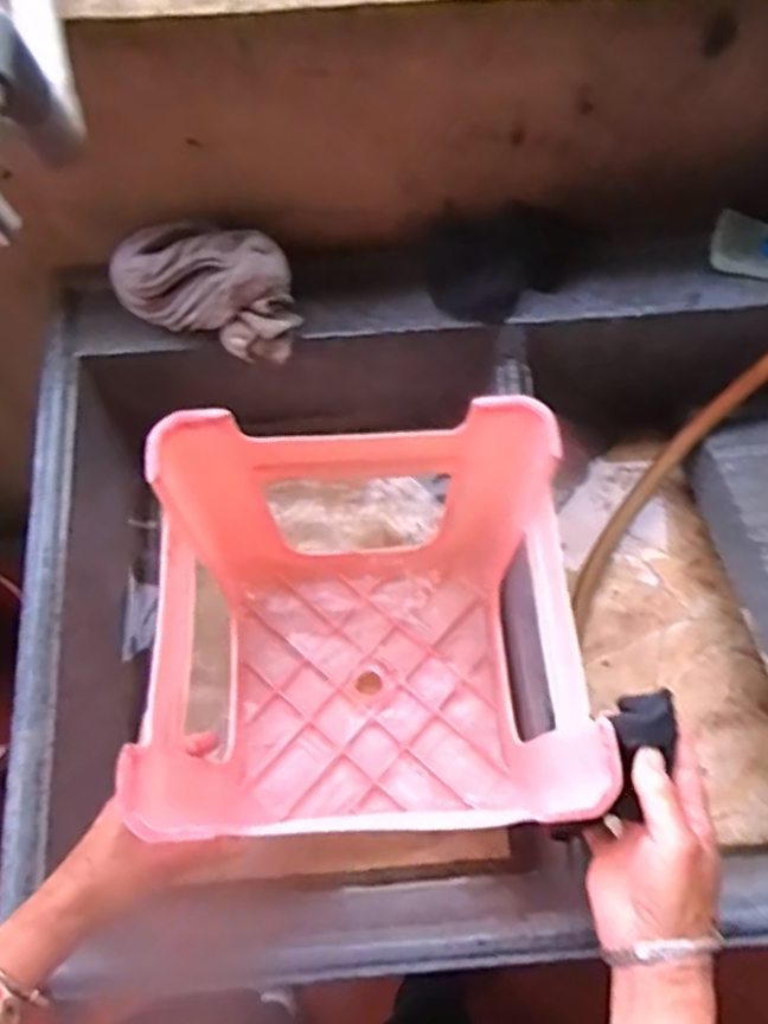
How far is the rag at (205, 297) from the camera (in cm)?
67.1
